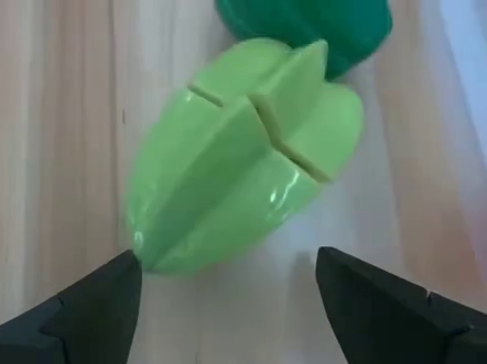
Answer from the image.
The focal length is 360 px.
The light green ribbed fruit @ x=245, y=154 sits 90 millimeters from the camera.
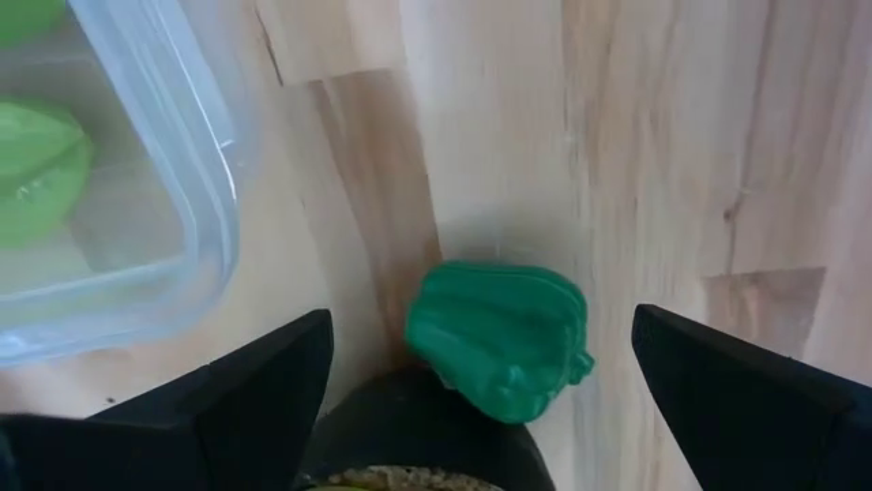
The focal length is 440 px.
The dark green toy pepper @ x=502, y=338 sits 125 millimeters from the camera.
